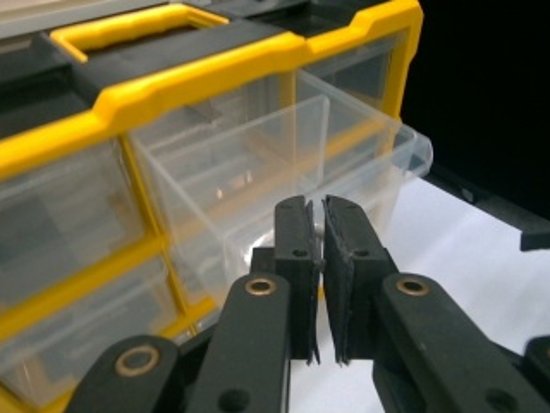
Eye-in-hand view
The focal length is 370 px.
<question>Estimate how far from the lens the point at 140,181 is. Use centimetres. A rough figure will do.</question>
<answer>22cm.</answer>
<question>Check whether the distance from the camera to the point at 167,289 is below 10cm. True or false?</question>
<answer>False.</answer>
<question>How far away from the viewer does the point at 439,305 sit, in centimetres? A rough figure will do.</question>
<answer>6cm.</answer>
<question>In three-dimensional space, how far apart are the point at 167,289 and the point at 140,181, in centimetres? A rough figure will do.</question>
<answer>10cm.</answer>
<question>what is distance of the point at 57,217 to the camera
Use centimetres. A rough figure will do.</question>
<answer>20cm.</answer>
<question>is the point at 342,314 more distant from the lens than the point at 342,162
True or false?</question>
<answer>False.</answer>
<question>What is the depth value of the point at 337,35, in centimetres? A rough figure will do.</question>
<answer>26cm.</answer>
